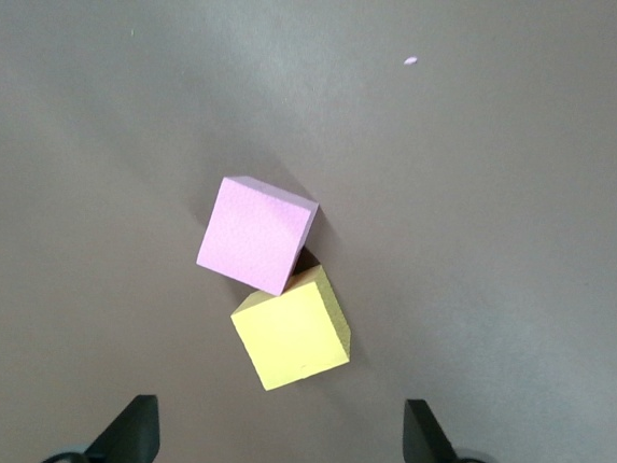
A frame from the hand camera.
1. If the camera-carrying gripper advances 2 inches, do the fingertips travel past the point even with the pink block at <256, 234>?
No.
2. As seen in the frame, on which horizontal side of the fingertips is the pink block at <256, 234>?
Left.
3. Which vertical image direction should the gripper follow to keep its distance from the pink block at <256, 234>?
Down.
